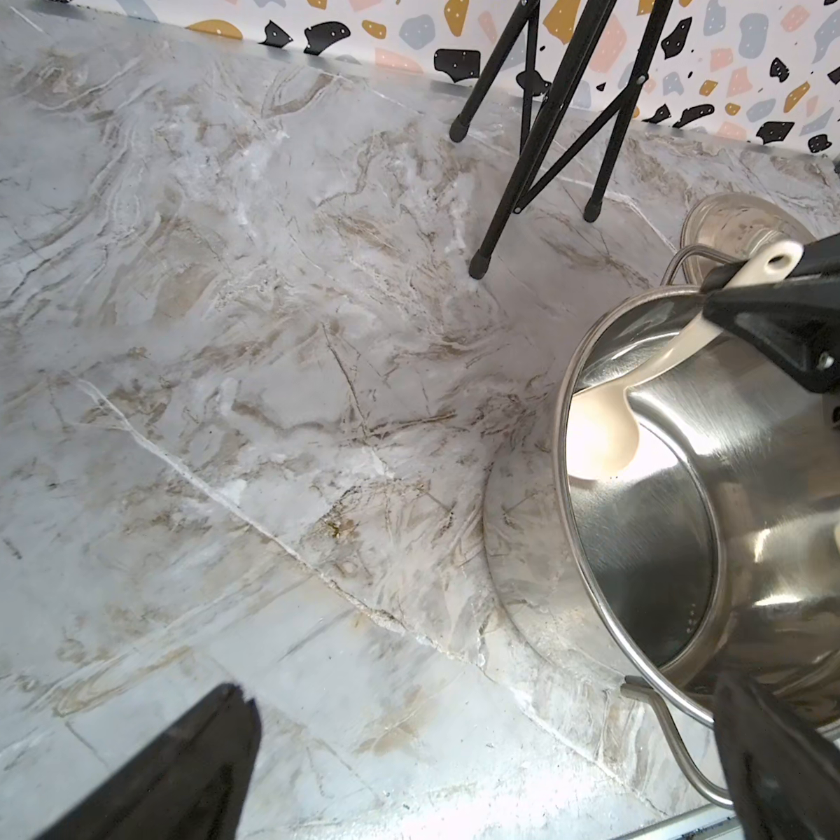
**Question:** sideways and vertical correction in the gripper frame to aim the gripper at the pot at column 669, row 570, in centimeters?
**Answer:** The sideways and vertical offset from the gripper's axis to the pot at column 669, row 570 is 17.1 cm right and 21.4 cm down.

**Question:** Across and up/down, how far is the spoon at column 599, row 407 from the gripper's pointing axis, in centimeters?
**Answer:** Move the gripper 8.2 cm right and 4.8 cm down.

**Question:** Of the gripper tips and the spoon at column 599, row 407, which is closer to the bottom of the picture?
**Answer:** The gripper tips are closer to the bottom edge than the spoon at column 599, row 407.

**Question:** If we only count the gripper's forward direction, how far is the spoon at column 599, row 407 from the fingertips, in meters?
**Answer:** Roughly 0.251 m.

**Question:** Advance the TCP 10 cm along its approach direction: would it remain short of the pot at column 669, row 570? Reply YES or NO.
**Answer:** YES

